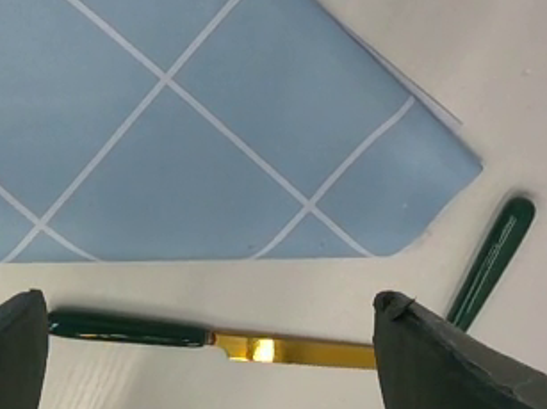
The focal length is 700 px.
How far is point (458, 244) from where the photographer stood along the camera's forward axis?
0.331 m

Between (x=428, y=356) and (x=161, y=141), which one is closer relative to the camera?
(x=428, y=356)

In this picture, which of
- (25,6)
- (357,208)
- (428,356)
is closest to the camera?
(428,356)

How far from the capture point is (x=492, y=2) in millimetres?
283

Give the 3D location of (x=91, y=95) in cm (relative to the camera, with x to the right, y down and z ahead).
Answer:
(-7.8, -4.7, 29.5)

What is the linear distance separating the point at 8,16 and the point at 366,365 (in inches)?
9.36

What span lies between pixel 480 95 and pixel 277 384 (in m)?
0.178

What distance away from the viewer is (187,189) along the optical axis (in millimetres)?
316

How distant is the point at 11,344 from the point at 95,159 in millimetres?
198

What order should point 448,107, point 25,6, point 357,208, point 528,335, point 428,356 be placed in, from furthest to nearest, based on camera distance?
point 528,335, point 357,208, point 448,107, point 25,6, point 428,356

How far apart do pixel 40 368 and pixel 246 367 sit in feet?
0.760

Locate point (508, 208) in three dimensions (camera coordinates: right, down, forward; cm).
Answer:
(10.4, 0.2, 31.8)

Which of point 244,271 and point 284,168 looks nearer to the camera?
point 284,168

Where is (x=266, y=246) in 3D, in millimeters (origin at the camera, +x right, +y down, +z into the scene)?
(-4, 20, 330)

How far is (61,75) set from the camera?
29.1 centimetres

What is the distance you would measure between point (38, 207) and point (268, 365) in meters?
0.142

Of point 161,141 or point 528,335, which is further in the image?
point 528,335

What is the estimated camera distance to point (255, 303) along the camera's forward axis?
1.129 ft

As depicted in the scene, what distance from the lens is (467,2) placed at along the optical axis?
28.3 cm

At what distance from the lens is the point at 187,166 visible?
0.311m

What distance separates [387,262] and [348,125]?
7.2 cm

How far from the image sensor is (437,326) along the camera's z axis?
0.122 meters

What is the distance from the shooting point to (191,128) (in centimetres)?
30.3
